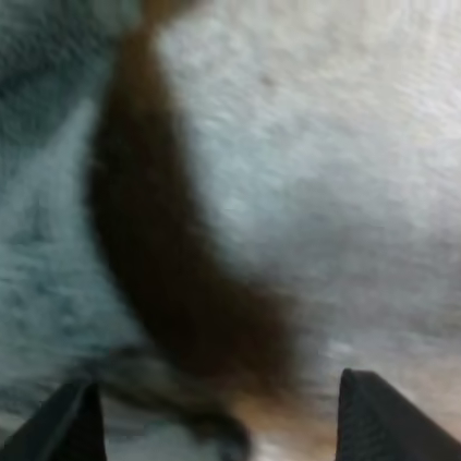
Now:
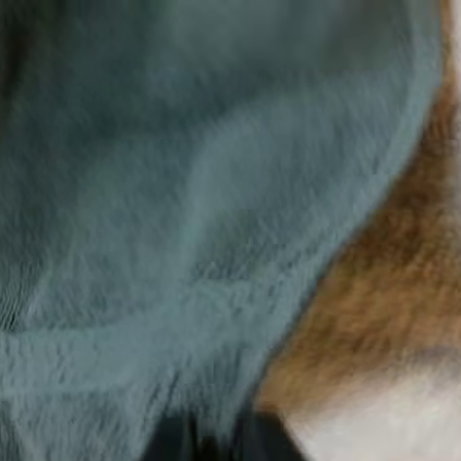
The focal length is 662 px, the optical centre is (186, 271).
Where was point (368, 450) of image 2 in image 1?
out of view
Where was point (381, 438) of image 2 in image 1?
out of view
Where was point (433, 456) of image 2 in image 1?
out of view
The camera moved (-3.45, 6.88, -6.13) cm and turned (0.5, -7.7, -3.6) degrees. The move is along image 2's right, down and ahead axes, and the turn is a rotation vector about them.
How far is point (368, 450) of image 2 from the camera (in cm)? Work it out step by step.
Match in image 1: out of view, so can't triangulate
Depth by eye ≈ 23.3 cm
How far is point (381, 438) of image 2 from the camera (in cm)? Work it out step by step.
Match in image 1: out of view, so can't triangulate
Depth by eye ≈ 23.0 cm
